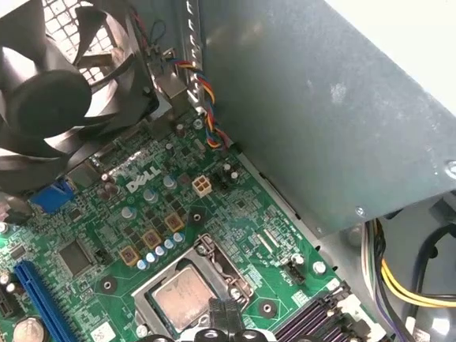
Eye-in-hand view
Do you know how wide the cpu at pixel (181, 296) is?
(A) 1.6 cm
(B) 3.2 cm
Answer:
(B) 3.2 cm
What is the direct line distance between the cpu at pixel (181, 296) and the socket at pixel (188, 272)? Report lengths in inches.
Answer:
0.6 in
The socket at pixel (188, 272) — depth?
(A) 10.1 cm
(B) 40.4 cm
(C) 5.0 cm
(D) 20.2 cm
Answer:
(D) 20.2 cm
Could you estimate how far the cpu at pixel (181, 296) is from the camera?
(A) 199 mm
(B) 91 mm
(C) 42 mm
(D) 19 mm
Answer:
(A) 199 mm
